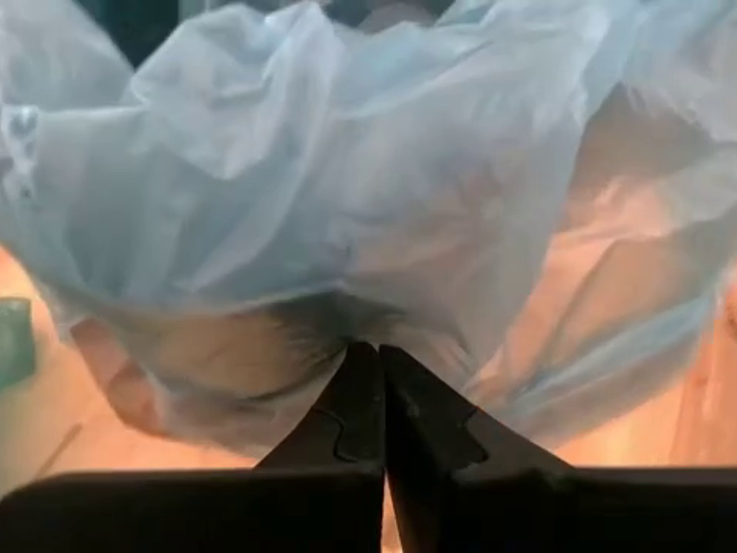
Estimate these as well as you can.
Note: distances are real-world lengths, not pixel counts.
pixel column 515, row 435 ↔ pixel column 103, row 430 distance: 25.8 cm
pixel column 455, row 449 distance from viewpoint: 6.3 cm
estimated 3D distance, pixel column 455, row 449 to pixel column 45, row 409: 27.6 cm
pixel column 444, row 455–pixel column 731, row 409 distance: 34.2 cm
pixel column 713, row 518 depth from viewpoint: 3.8 cm
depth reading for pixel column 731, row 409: 32.0 cm
